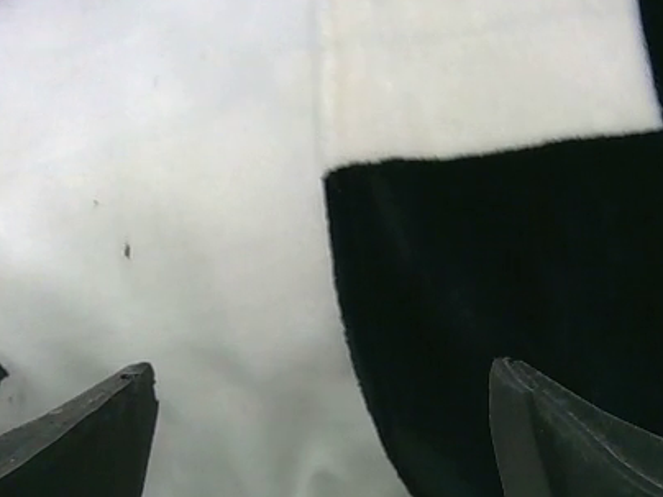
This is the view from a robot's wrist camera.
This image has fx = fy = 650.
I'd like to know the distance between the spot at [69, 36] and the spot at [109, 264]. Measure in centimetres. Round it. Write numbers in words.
ten centimetres
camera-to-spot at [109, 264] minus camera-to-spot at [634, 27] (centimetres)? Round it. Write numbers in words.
four centimetres
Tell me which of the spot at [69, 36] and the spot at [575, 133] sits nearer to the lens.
the spot at [575, 133]
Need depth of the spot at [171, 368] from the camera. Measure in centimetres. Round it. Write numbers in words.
twenty-four centimetres
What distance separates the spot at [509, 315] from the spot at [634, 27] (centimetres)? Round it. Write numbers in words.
ten centimetres
